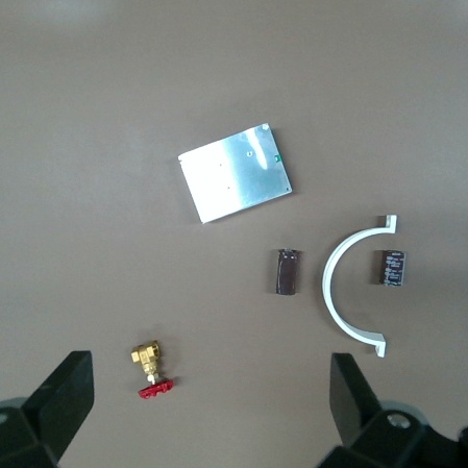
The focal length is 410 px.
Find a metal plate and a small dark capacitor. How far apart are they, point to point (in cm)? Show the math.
Metal plate: pixel (235, 173), depth ≈ 54.9 cm
Small dark capacitor: pixel (288, 260), depth ≈ 56.5 cm
Gap across the image ≈ 14.0 cm
Depth gap = 56.5 − 54.9 = 1.6 cm
Distance = √(gap across the image² + depth gap²) = √(14.0² + 1.6²) = 14.1 cm
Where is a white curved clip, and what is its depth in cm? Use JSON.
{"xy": [371, 338], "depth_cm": 56.4}
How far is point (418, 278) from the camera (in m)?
0.58
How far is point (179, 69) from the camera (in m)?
0.58
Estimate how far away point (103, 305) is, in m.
0.61
